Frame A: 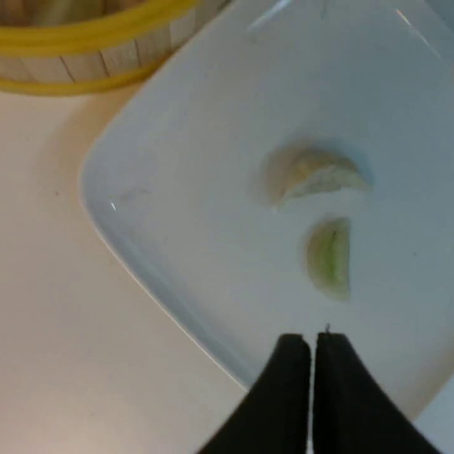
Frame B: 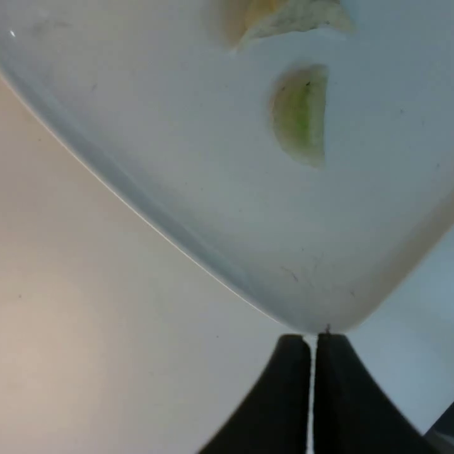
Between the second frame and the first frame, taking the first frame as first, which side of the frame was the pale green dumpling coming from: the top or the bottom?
the bottom
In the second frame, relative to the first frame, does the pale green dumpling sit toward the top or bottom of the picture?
top
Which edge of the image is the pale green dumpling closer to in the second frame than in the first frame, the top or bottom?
top
